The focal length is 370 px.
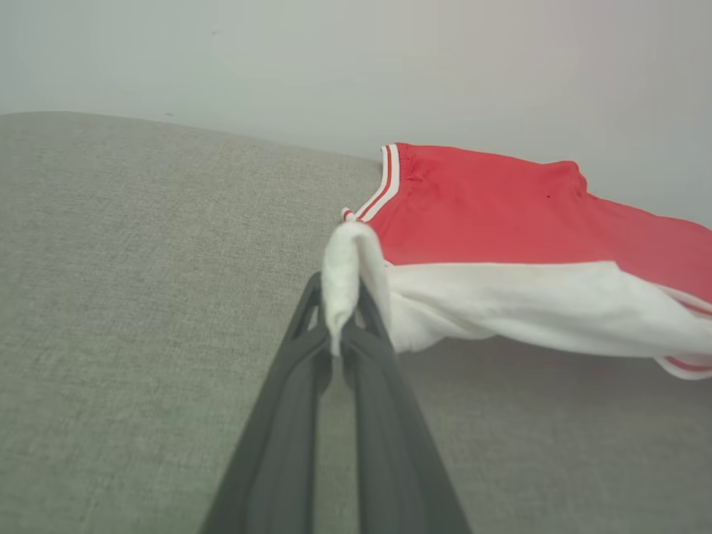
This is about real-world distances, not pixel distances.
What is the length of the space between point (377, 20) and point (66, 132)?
34.1 cm

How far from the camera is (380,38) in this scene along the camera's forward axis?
421 mm

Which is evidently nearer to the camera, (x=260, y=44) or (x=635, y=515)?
(x=635, y=515)

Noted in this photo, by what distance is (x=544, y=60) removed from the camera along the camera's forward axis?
0.432 m

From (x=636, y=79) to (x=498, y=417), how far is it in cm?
50.5

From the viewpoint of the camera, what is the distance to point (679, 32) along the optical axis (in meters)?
0.405

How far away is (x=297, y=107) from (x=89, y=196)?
0.314 meters

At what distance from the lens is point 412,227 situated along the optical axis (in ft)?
0.874

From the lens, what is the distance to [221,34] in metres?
0.423

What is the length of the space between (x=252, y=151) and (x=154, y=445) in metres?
0.255

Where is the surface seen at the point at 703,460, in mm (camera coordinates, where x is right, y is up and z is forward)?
(173, -97, 175)

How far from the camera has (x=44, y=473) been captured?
0.123 metres

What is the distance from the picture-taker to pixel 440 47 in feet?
1.395

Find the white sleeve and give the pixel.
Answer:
[547, 304]

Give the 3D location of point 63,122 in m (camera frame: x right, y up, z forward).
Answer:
(-0.260, 0.128, 0.307)

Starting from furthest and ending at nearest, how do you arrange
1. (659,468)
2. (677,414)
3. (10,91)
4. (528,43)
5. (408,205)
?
(10,91) → (528,43) → (408,205) → (677,414) → (659,468)

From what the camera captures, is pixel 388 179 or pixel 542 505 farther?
pixel 388 179

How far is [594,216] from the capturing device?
0.332 m
